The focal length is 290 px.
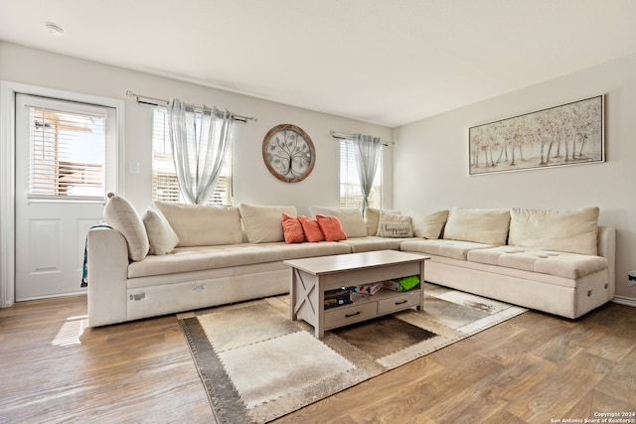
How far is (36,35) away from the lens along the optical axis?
2.52 metres

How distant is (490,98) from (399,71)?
158 cm

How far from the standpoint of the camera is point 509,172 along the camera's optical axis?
3703 millimetres

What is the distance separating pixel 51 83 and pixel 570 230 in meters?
5.23

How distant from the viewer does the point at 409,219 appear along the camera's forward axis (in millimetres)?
4328

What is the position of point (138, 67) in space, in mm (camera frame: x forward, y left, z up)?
(3086, 1899, 1536)

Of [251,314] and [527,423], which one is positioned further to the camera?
[251,314]

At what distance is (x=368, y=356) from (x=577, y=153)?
3197 mm

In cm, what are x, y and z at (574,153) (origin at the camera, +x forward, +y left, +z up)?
(313, -276, 63)

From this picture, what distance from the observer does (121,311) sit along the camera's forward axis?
2.20m

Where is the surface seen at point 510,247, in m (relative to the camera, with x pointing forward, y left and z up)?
(3.15, -2.08, -0.39)

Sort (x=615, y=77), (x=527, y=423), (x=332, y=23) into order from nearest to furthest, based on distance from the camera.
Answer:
(x=527, y=423) < (x=332, y=23) < (x=615, y=77)

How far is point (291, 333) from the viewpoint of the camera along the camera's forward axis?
206 centimetres

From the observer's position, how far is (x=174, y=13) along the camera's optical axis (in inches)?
87.3

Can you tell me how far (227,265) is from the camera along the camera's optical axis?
2.62 meters

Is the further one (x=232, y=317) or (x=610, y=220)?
(x=610, y=220)

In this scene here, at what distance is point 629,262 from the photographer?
281 centimetres

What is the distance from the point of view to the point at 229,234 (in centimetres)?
333

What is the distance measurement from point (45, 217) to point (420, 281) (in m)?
3.59

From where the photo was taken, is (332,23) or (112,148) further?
(112,148)

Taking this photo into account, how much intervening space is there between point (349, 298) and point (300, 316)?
41 cm

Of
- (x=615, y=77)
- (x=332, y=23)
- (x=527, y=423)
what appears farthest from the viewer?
(x=615, y=77)

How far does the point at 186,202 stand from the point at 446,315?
9.79 ft
